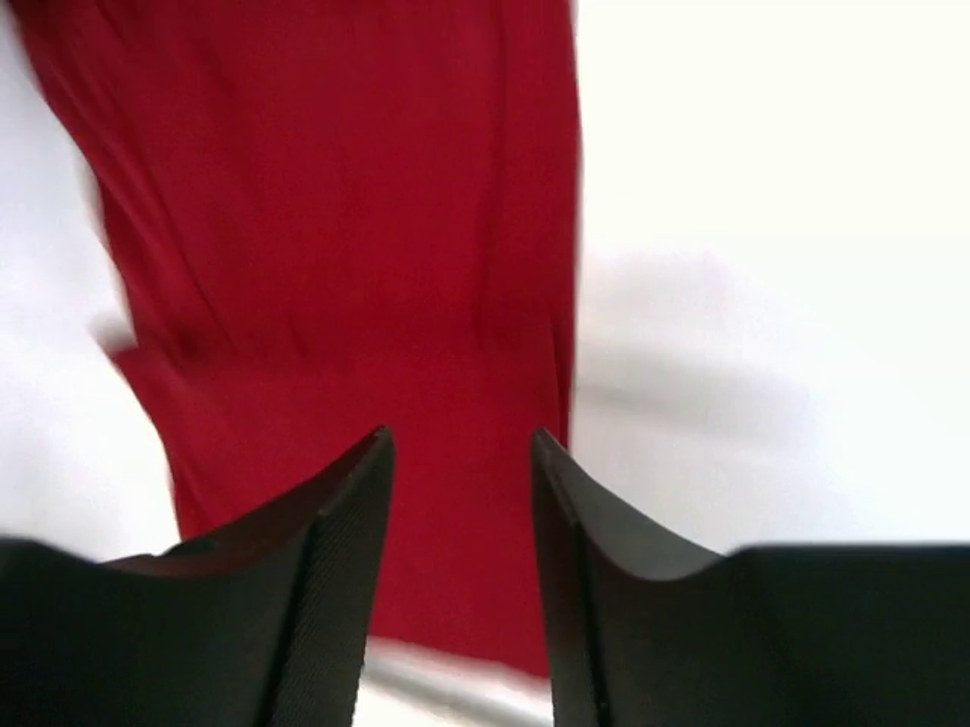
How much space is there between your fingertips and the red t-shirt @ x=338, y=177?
Roughly 0.171 meters.

